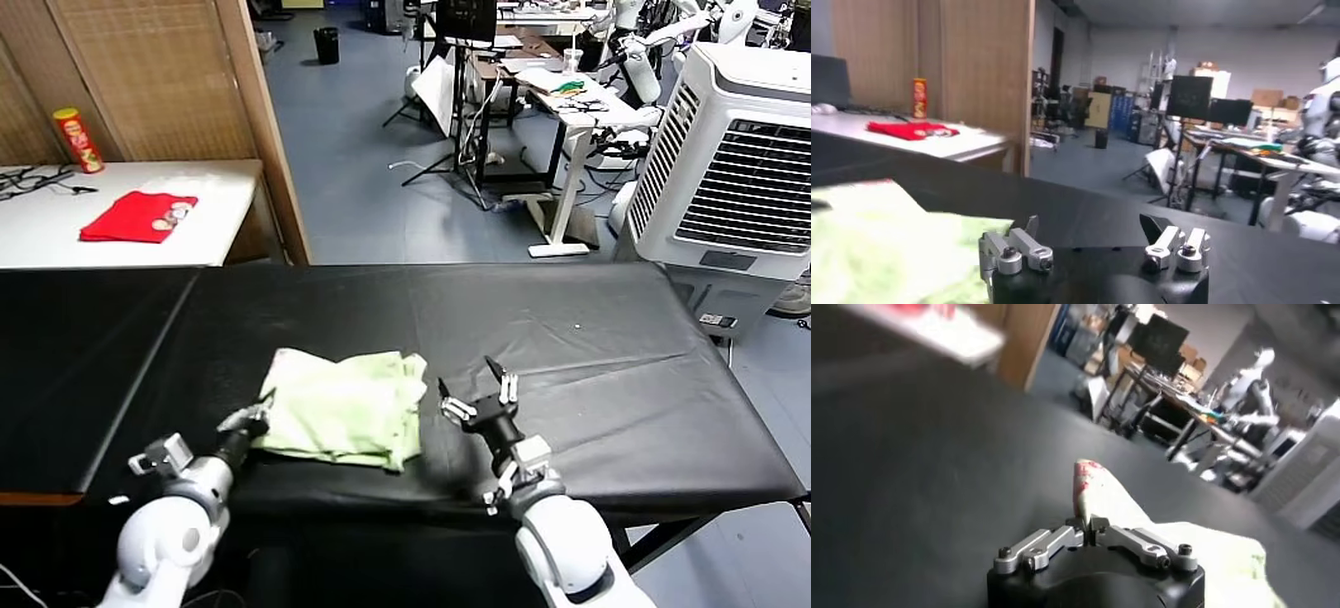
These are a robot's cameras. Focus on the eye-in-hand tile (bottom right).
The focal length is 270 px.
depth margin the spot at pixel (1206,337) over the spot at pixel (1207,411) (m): 5.11
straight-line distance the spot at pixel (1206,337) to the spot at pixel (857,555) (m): 8.39
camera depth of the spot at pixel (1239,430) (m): 2.55
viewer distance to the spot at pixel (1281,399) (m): 6.86
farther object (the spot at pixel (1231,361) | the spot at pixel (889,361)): spot at pixel (1231,361)
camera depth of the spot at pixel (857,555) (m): 0.17
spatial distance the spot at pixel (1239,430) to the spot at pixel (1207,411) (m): 0.85
